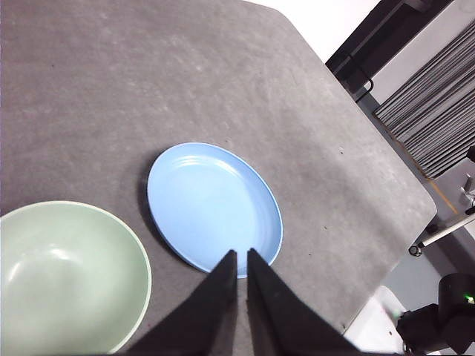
To centre the bowl @ (x=67, y=278), which direction would be productive to pan, left or right?
left
With columns numbered from the left edge, is the column shift that would bring the bowl @ (x=67, y=278) to the centre positive or negative?
positive
